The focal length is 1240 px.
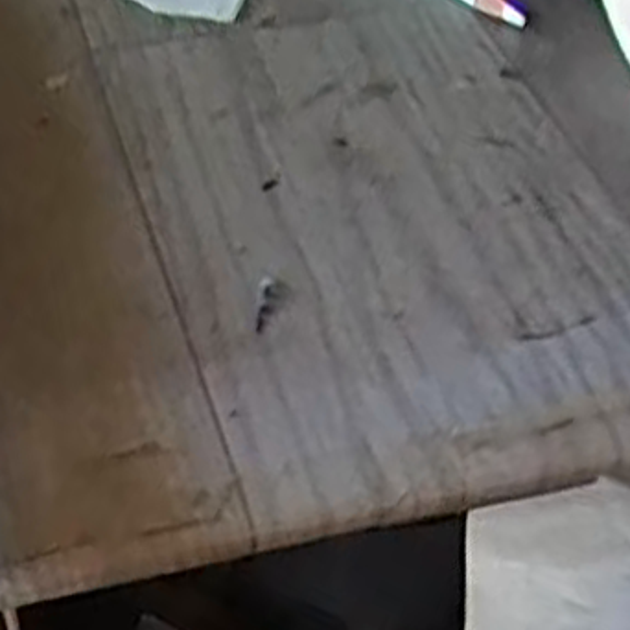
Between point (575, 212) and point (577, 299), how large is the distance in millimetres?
31

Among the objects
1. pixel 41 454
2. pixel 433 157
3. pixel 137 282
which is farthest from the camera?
pixel 433 157

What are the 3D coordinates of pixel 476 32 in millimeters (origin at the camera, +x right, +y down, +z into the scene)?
(49, -87, 388)

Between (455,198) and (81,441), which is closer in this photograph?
(81,441)

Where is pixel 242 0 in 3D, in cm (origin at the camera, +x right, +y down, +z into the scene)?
(-2.3, -9.8, 39.1)

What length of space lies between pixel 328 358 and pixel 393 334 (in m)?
0.018

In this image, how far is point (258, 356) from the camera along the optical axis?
0.284 meters

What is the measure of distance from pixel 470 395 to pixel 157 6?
182 millimetres

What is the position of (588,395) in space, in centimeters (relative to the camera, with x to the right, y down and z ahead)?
(6.1, 1.8, 27.8)

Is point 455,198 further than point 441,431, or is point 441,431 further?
point 455,198

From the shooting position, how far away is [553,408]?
27.5cm

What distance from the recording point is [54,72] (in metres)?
0.363

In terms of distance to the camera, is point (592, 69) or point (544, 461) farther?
point (592, 69)

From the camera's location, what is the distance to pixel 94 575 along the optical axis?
0.243m

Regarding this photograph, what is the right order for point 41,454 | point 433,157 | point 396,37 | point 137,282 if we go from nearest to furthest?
point 41,454 → point 137,282 → point 433,157 → point 396,37

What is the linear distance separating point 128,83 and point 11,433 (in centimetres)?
13.5

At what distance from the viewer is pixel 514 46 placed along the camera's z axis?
38.2 centimetres

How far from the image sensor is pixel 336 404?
27.4cm

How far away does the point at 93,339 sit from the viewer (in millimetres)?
286

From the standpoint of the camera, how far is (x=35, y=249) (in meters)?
0.310

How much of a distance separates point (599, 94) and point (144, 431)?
0.178m

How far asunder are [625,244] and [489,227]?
0.034m

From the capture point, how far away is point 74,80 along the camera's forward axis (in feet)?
1.182
